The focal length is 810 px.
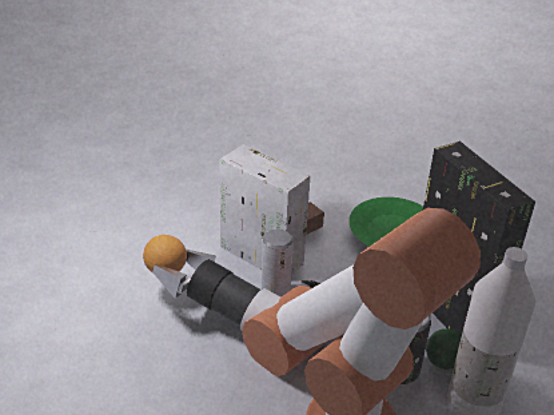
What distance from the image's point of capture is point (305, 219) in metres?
1.468

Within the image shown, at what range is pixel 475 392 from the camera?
1219 millimetres

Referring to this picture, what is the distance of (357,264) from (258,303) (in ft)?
1.290

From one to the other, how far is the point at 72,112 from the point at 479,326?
1.176 meters

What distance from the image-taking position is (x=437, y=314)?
1.434 meters

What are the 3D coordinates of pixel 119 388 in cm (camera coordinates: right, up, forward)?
(-24.9, -28.7, 128.9)

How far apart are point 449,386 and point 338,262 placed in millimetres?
355

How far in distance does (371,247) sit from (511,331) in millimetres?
326

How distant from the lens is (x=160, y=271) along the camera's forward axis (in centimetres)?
136.7

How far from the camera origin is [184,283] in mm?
1353

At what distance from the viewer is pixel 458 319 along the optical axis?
1.378 metres

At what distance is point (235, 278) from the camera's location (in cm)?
136.2

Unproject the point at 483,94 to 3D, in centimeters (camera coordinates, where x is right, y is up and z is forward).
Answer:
(53.7, 29.4, 209.8)

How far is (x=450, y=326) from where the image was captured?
4.611 feet

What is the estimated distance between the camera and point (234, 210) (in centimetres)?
149.1

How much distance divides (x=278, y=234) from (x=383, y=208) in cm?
35.4

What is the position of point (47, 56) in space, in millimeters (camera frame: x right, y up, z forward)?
(-602, 395, 2161)
